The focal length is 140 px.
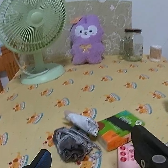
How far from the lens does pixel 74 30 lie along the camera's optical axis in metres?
0.576

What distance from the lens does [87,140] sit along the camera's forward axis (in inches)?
7.35

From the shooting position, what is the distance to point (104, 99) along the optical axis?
328mm

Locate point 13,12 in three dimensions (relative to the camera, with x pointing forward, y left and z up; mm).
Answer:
(321, 193, 202)

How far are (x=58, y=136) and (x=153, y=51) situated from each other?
54.6cm

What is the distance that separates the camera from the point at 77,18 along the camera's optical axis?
1.924ft

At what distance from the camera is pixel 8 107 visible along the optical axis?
1.147 ft

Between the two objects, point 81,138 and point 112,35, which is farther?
point 112,35

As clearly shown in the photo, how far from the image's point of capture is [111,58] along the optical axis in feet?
2.047

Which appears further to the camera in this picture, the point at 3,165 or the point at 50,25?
the point at 50,25

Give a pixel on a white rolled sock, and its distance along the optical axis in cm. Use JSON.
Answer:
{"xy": [82, 122], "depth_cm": 19.0}

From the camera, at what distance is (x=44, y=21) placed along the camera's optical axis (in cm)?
36.8

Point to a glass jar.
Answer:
(132, 44)

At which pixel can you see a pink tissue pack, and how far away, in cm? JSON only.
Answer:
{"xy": [127, 164], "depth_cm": 15.6}

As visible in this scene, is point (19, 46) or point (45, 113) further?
point (19, 46)

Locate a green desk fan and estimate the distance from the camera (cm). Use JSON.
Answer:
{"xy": [33, 29], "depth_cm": 35.9}

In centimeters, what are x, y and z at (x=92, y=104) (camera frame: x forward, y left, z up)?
(31.2, -2.0, -4.5)

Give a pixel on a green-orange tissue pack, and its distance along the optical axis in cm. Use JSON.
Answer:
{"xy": [118, 129], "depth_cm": 19.8}

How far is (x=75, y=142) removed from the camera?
0.171m

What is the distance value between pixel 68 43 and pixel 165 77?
1.449 ft

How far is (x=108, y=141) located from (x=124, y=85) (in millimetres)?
230

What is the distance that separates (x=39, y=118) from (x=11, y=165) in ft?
0.395

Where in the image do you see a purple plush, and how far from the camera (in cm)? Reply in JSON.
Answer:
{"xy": [86, 39], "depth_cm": 55.2}
